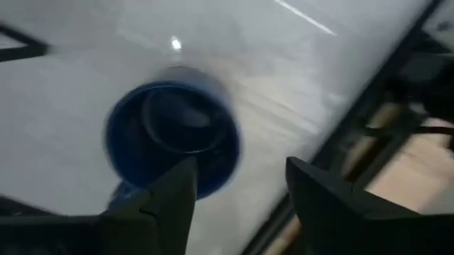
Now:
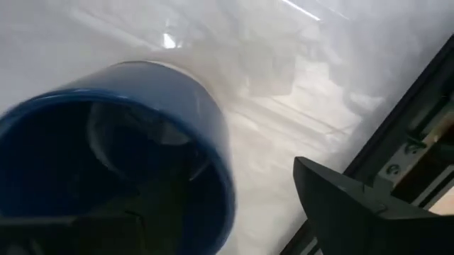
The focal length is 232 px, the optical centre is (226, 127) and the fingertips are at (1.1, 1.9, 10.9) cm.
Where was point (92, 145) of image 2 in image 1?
[146, 126]
